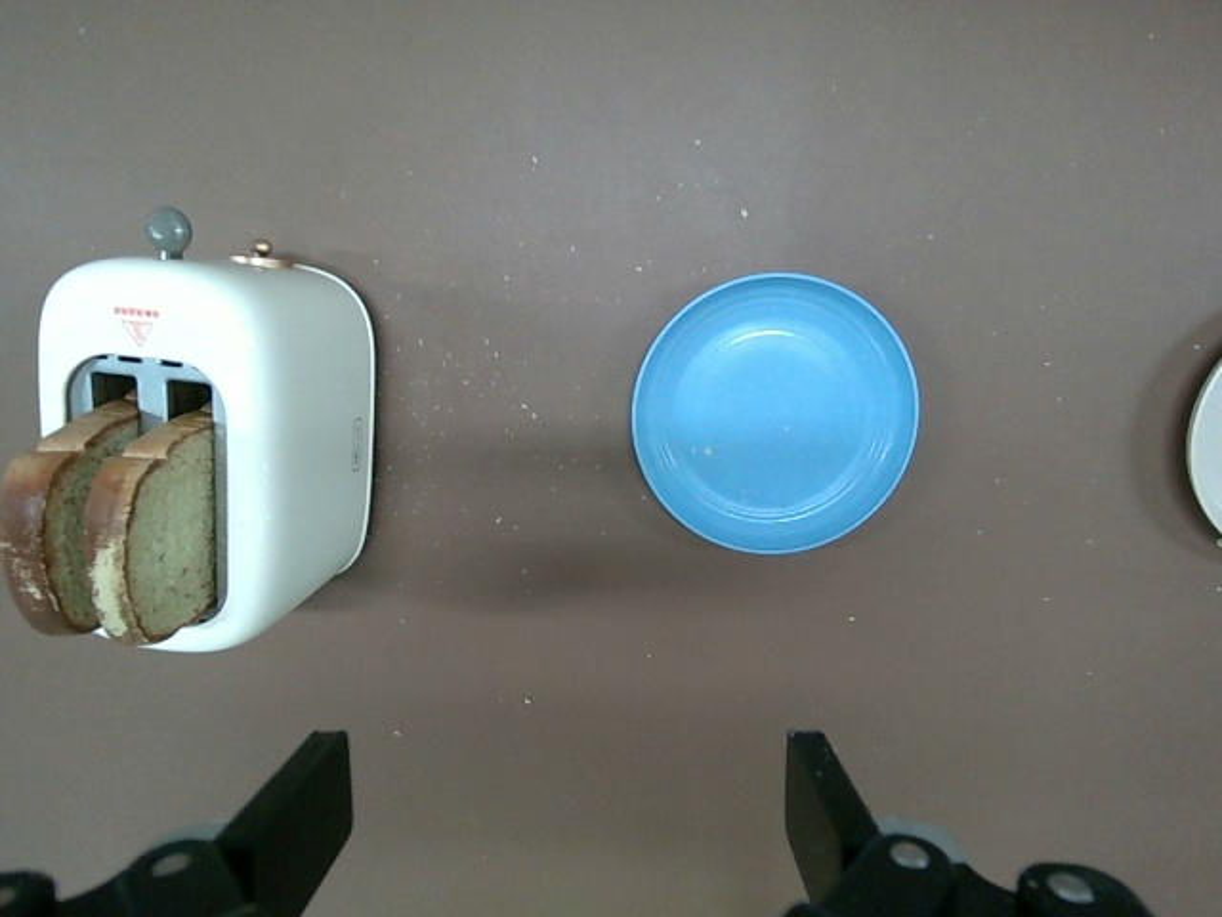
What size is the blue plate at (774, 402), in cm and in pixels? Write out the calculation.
Actual span ≈ 19.9 cm
Opposite edges: (632, 413), (917, 413)
Span in pixels = 917 − 632 = 285 px
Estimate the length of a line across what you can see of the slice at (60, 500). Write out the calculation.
Actual span ≈ 10.2 cm
Opposite edges: (34, 624), (77, 419)
Span in pixels = √((77 − 34)² + (624 − 419)²) = 209 px
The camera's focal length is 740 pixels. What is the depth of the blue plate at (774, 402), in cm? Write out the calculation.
Depth = focal length × actual span ÷ span in pixels = 740 × 19.9 ÷ 285 = 51.7 cm
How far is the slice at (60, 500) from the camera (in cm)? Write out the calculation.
Depth = focal length × actual span ÷ span in pixels = 740 × 10.2 ÷ 209 = 36.1 cm
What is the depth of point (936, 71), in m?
0.487
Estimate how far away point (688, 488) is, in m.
0.544
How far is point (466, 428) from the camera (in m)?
0.554
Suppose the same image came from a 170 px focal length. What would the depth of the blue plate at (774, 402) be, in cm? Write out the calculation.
Depth = focal length × actual span ÷ span in pixels = 170 × 19.9 ÷ 285 = 11.9 cm
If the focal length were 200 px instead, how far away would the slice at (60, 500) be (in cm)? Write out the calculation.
Depth = focal length × actual span ÷ span in pixels = 200 × 10.2 ÷ 209 = 9.8 cm
